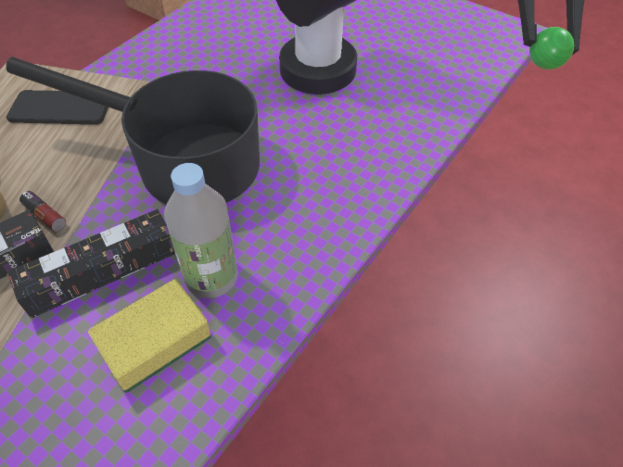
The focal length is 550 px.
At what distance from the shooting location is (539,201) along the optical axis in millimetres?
1617

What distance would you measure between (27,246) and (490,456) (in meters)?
1.000

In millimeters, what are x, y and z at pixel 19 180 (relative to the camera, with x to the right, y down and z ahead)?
(-400, -73, 750)

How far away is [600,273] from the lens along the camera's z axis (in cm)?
146.6

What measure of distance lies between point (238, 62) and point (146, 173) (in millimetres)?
318

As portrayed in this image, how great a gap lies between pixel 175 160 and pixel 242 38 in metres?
0.404

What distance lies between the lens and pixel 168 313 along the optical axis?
0.583 metres

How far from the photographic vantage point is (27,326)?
614 mm

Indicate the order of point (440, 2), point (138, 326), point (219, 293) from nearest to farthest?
point (138, 326)
point (219, 293)
point (440, 2)

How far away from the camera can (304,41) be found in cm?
82.7

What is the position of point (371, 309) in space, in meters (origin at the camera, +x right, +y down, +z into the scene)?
(0.149, 0.191, 1.390)

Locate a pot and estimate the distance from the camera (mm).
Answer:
(177, 125), 804 mm

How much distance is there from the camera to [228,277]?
628 mm

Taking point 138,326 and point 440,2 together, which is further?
point 440,2

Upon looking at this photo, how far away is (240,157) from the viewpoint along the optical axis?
688mm

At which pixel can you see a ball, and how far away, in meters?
[552,48], 0.569 meters

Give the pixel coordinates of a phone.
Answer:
(55,108)

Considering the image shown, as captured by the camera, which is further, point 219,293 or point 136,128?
point 136,128

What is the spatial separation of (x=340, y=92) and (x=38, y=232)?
19.07 inches

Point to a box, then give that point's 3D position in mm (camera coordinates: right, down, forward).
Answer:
(91, 263), at (-247, 34, 617)

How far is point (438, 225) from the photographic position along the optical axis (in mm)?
1558
